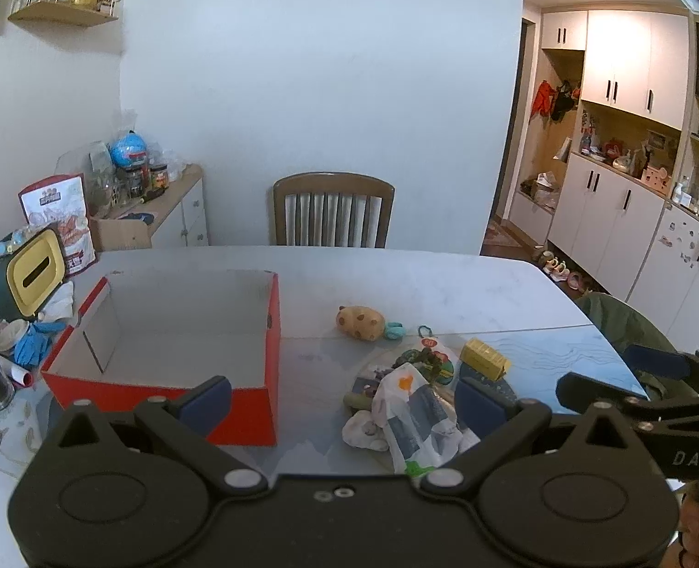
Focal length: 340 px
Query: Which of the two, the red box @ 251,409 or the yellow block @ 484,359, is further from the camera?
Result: The yellow block.
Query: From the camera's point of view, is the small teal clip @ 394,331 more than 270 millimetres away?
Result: Yes.
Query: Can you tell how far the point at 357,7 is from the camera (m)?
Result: 0.966 metres.
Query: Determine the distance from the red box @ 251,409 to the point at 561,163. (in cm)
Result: 305.0 centimetres.
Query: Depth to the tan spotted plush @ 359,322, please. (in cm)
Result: 50.6 centimetres.
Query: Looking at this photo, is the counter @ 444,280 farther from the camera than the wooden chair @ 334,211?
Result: No.
